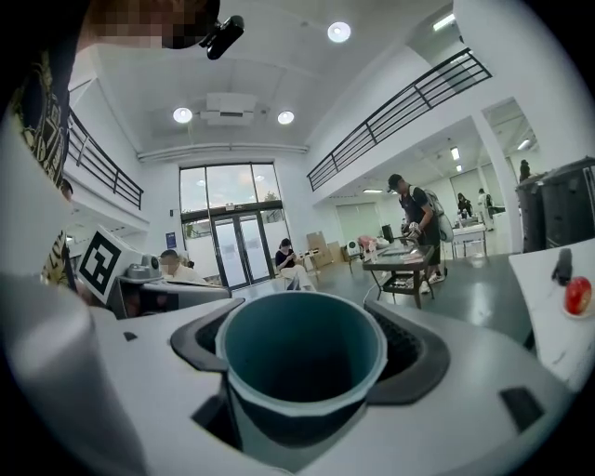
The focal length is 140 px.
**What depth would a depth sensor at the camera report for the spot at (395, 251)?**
5 ft

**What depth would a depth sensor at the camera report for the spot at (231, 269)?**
14 ft

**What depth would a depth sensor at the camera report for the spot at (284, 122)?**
13 ft

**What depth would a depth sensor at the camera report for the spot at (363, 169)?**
11 ft

